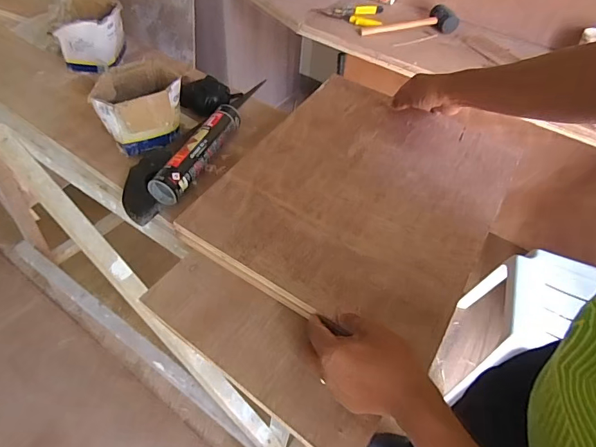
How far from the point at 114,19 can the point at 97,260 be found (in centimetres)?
46.1

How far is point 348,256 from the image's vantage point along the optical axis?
1.764ft

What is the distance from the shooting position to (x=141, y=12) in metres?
1.657

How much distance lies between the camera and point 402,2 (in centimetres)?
130.2

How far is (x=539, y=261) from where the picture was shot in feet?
3.823

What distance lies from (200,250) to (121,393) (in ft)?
2.960

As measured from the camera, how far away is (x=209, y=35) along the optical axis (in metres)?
1.989

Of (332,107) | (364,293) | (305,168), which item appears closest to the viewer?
(364,293)

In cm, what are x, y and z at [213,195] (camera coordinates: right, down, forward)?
(-12.1, -4.0, 58.8)

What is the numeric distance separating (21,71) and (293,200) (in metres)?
0.625

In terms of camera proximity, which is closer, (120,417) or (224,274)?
(224,274)

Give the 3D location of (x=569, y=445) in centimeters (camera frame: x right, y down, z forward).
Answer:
(21.1, 17.2, 33.2)

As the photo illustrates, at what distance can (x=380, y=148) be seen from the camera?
67.2 cm

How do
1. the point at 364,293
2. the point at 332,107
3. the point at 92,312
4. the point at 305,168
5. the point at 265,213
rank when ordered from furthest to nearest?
the point at 92,312
the point at 332,107
the point at 305,168
the point at 265,213
the point at 364,293

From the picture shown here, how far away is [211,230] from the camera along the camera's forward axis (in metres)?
0.548

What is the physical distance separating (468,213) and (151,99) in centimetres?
49.8

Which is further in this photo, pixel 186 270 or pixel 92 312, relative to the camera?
pixel 92 312

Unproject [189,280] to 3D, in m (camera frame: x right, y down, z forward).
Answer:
(-0.142, 0.074, 0.537)

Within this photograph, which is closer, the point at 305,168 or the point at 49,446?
the point at 305,168

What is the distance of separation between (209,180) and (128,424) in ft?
2.932

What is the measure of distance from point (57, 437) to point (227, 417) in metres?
0.580

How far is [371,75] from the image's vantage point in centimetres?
133.4

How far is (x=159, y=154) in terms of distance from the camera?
65.6cm
